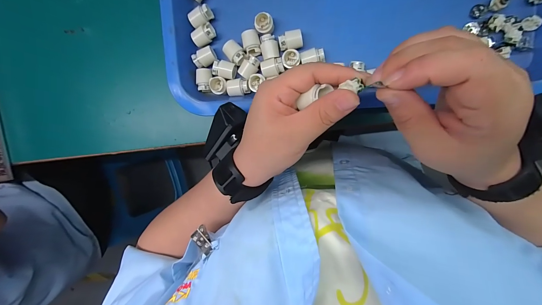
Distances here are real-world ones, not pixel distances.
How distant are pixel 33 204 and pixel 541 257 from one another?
802mm

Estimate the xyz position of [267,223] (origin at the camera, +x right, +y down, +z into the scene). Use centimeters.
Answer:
(-0.3, 5.9, 20.6)

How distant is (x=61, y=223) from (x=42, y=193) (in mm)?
87

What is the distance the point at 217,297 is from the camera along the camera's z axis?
0.177m

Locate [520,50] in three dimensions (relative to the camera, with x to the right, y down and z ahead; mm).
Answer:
(267, -109, 262)

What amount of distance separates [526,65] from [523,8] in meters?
0.059

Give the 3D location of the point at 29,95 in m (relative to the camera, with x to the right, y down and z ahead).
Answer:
(-0.406, -0.096, 0.412)

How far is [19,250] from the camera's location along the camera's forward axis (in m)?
0.478

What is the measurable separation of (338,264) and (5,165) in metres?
0.510

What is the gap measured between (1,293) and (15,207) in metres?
0.170

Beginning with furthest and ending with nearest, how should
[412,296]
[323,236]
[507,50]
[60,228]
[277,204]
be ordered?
1. [60,228]
2. [507,50]
3. [277,204]
4. [323,236]
5. [412,296]

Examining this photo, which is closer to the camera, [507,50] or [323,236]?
[323,236]

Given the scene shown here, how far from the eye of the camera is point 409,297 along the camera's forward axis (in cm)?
14.3

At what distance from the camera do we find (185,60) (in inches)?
11.84

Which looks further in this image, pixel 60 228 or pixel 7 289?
pixel 60 228

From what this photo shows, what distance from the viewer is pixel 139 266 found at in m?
0.272

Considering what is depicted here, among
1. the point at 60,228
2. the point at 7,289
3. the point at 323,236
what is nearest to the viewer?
the point at 323,236

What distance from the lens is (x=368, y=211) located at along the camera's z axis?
0.203m

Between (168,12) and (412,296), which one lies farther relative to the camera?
(168,12)

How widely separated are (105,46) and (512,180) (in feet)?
2.179

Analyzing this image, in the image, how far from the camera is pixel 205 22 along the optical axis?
11.88 inches

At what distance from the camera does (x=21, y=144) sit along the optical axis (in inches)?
16.39

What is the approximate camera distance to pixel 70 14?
429 mm
